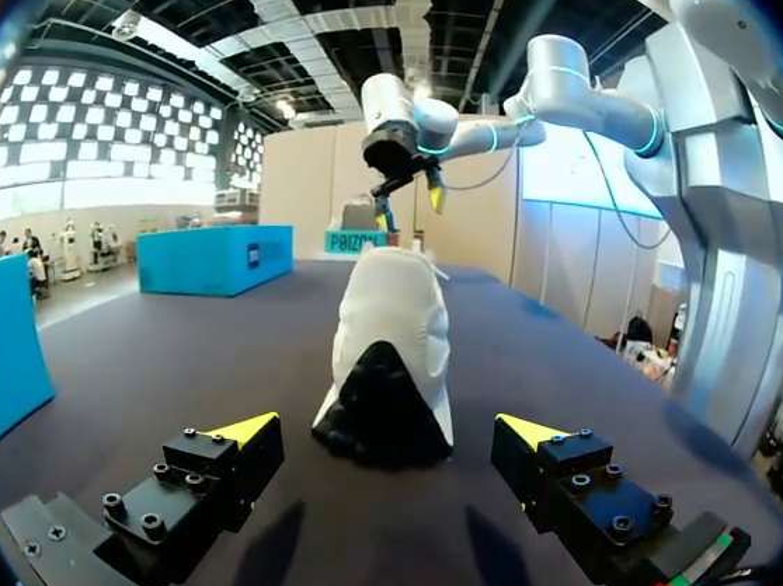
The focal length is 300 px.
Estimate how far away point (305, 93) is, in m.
4.973
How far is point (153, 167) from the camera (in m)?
3.666
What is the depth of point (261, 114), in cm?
542.3
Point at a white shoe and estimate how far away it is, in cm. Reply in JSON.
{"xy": [383, 415], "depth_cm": 15.1}
